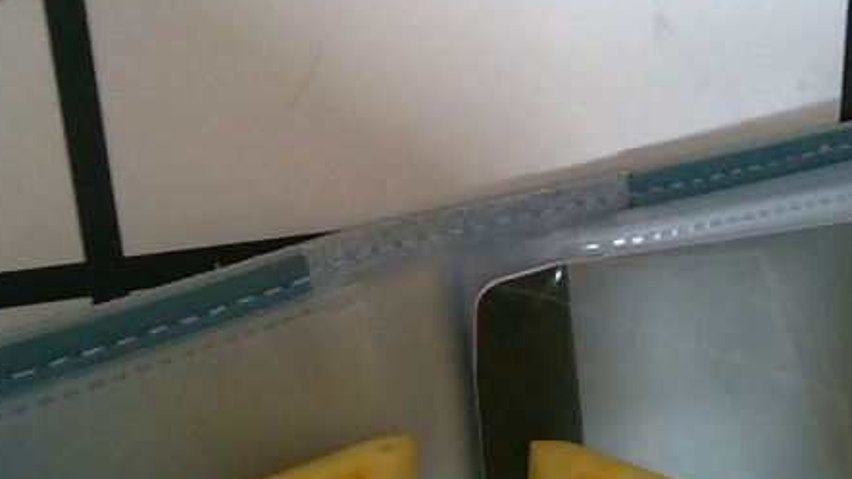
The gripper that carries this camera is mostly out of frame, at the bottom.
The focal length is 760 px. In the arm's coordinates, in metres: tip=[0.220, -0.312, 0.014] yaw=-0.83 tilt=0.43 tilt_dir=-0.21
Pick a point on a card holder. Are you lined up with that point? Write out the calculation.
Card holder: at (812, 251)
Going straight down, the gripper lands at: (468, 471)
Gap right in the image: about 0.051 m
Gap up in the image: about 0.023 m
Image right, in the arm's axes = (cos(yaw), sin(yaw)) = (cos(-0.83), sin(-0.83)) = (0.675, -0.738)
Image up, in the arm's axes = (-sin(yaw), cos(yaw)) = (0.738, 0.675)
Move = gap right * image right + gap up * image up = 0.051 * (0.675, -0.738) + 0.023 * (0.738, 0.675) = (0.051, -0.022) m
Target = tip + move = (0.220, -0.312) + (0.051, -0.022) = (0.271, -0.334) m
Distance to move = sqrt(0.051^2 + (-0.022)^2) = 0.056 m
Lined up (within 0.02 m)? 0.056 >= 0.02, so no
